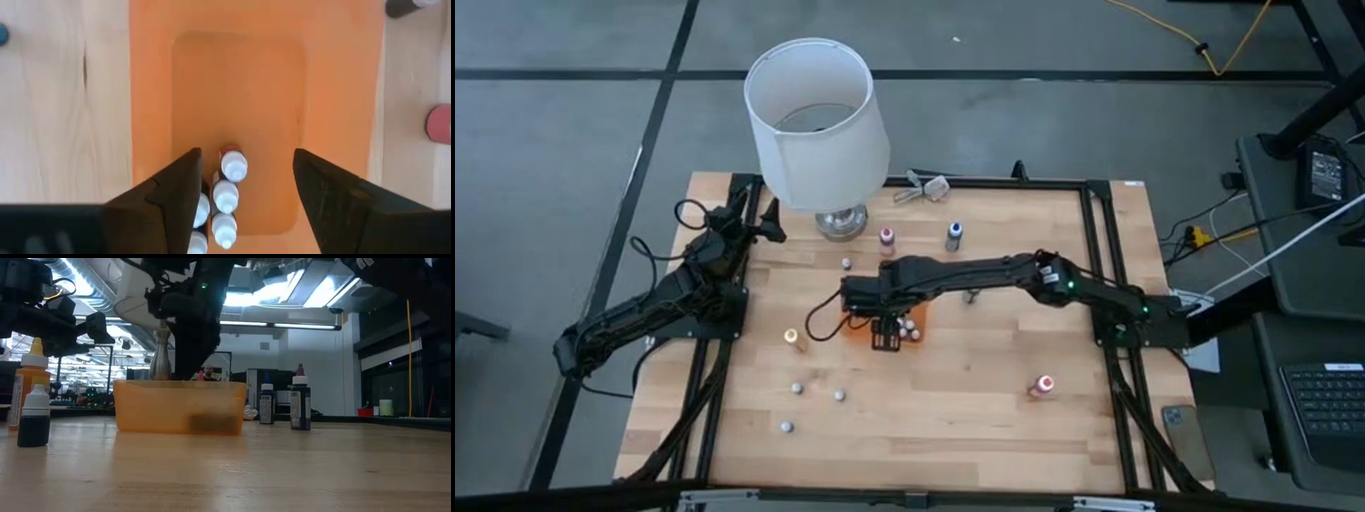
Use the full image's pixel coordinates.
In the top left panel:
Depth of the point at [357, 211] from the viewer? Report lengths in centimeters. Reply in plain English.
The point at [357, 211] appears at a camera distance of 6.2 cm.
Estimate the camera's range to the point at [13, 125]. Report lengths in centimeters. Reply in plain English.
The image puts the point at [13, 125] at a depth of 17.0 cm.
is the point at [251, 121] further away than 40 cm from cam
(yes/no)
No.
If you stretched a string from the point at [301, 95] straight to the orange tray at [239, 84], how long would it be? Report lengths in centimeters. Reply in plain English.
A string stretched from the point at [301, 95] to the orange tray at [239, 84] would measure 5.1 cm.
